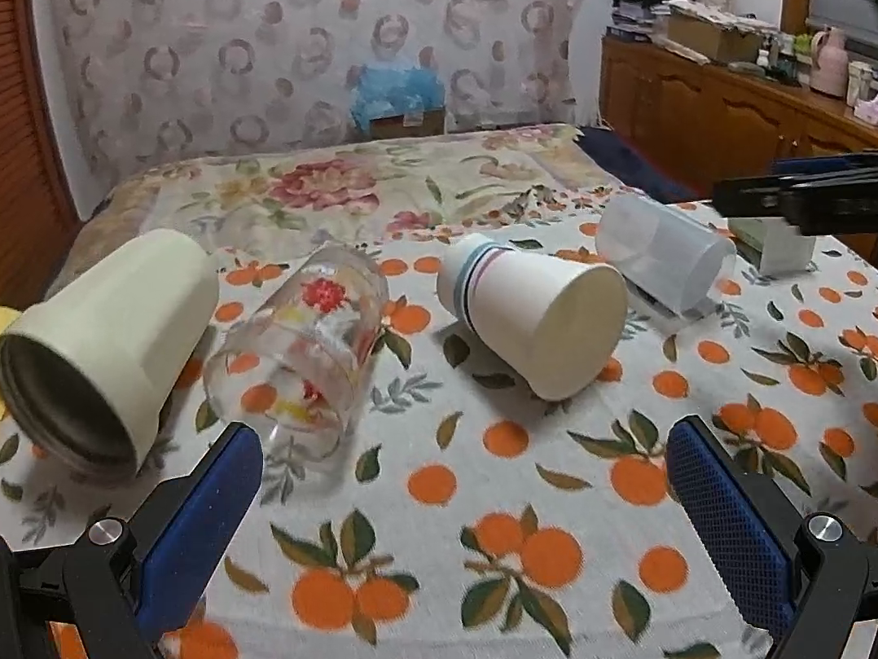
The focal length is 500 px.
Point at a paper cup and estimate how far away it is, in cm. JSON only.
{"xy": [531, 316], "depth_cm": 21.5}
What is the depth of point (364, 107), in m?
1.935
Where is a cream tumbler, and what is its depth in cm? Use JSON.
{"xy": [99, 349], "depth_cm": 16.5}
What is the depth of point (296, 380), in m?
0.251
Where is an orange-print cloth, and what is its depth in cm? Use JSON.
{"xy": [547, 626], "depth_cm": 14.9}
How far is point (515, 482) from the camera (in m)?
0.205
